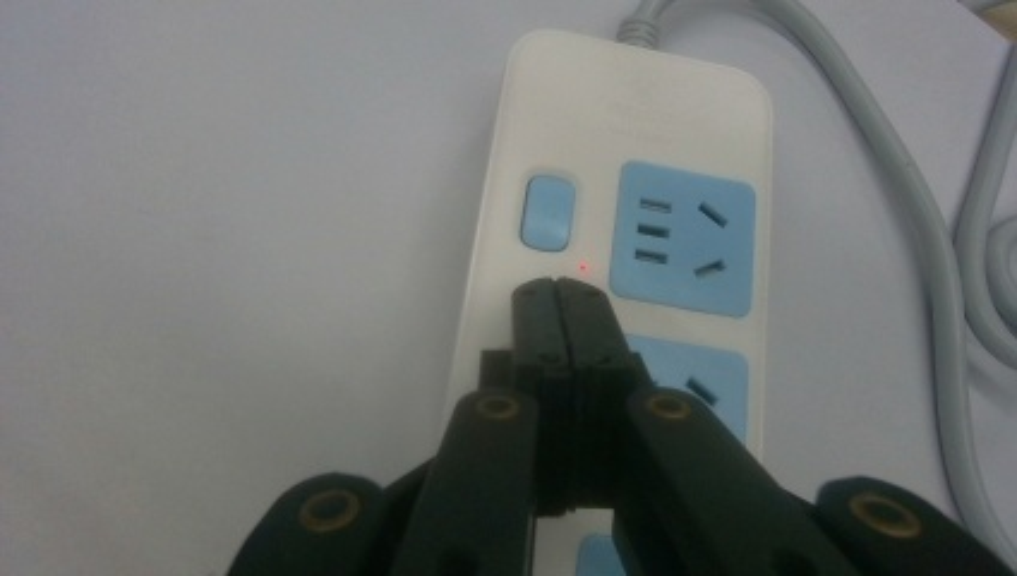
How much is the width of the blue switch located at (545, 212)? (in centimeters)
1.1 cm

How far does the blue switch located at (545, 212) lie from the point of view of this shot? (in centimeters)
12.3 cm

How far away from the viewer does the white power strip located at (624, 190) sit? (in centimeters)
12.6 cm

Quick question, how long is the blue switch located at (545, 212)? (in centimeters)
1.8 cm

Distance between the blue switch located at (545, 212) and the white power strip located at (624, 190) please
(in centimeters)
2.0 cm

